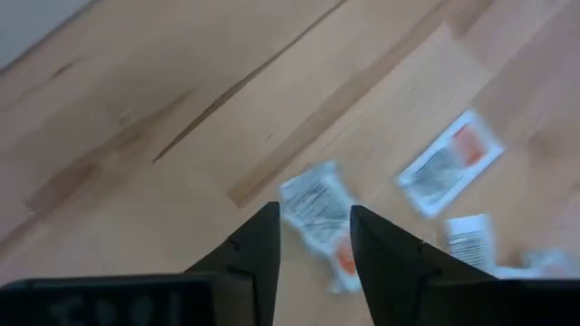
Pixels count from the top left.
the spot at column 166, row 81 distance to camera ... 14.6 cm.
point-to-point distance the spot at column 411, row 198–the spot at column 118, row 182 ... 15.5 cm.
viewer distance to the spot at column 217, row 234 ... 14.9 cm.
